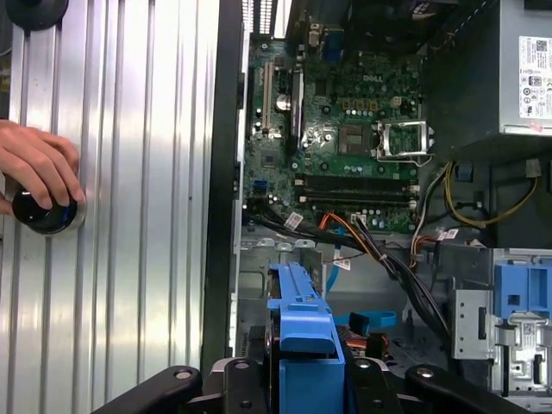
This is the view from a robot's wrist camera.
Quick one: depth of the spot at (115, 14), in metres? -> 0.455 m
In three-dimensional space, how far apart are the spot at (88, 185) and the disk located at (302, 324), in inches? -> 16.3 in
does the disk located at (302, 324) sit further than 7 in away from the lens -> No
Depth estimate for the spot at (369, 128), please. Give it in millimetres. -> 445 mm
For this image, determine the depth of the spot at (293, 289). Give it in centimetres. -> 16.8 cm
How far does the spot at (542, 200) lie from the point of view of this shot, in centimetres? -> 36.6 cm
